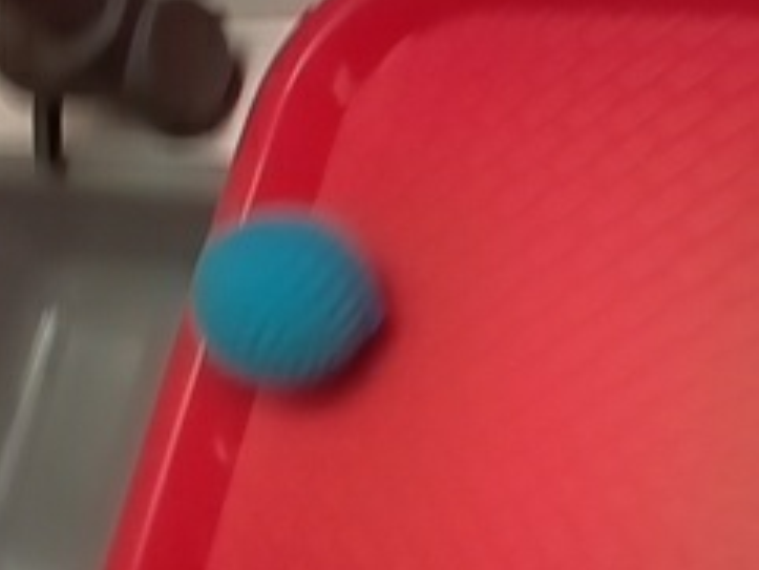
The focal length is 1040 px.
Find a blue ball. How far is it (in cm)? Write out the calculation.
Position in the image: (285, 300)
Edge pixels: (205, 340), (363, 261)
Apparent size = sqrt((363 - 205)^2 + (340 - 261)^2) = 177 px
True size ≈ 4.0 cm
Depth = focal length * true size / apparent size = 1040 * 4.0 / 177 = 23.5 cm
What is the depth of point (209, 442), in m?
0.247
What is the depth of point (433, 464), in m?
0.233
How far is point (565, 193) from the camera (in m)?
0.240
